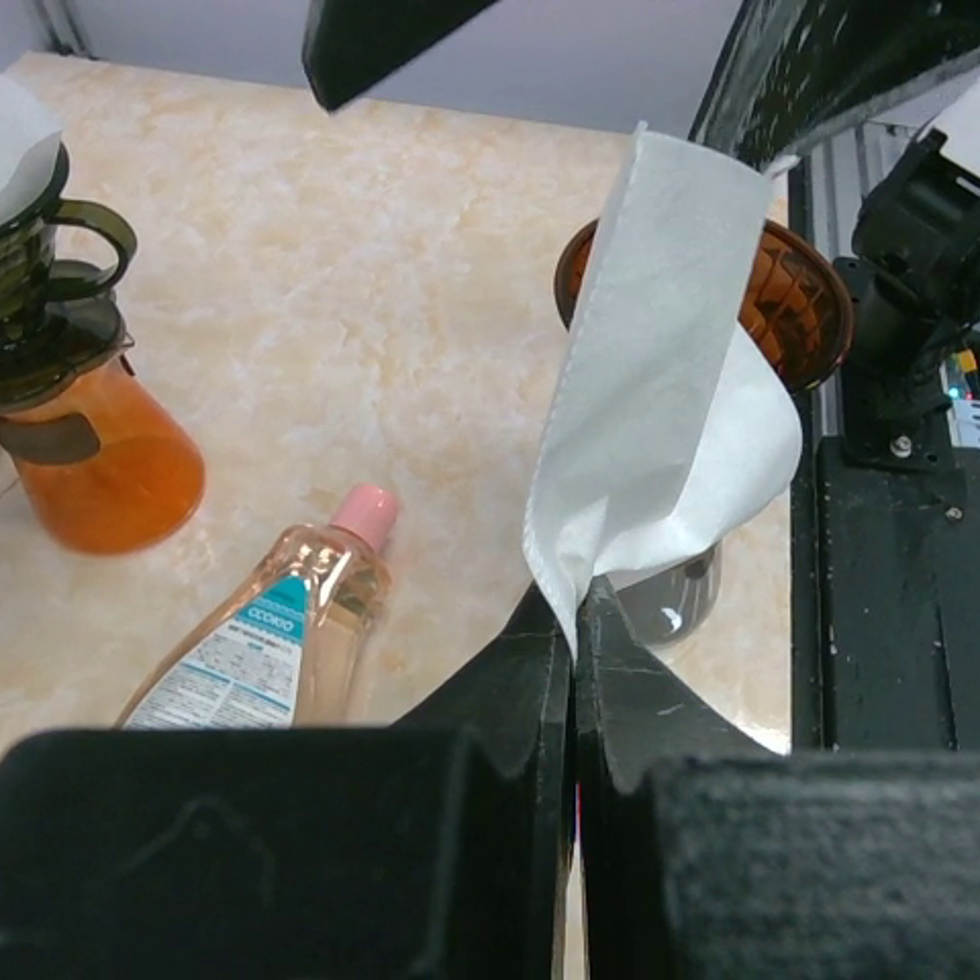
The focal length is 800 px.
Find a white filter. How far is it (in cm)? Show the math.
Position in the image: (672, 437)
Opposite edges: (637, 576), (743, 167)
Size in pixels = sqrt((743 - 637)^2 + (576 - 167)^2) = 423 px
Actual size ≈ 6.6 cm
Depth = focal length * actual size / size in pixels = 800 * 6.6 / 423 = 12.5 cm
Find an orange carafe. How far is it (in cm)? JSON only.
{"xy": [115, 501], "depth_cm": 41.4}
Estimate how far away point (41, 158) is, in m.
0.285
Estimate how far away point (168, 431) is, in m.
0.432
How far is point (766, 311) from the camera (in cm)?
31.0
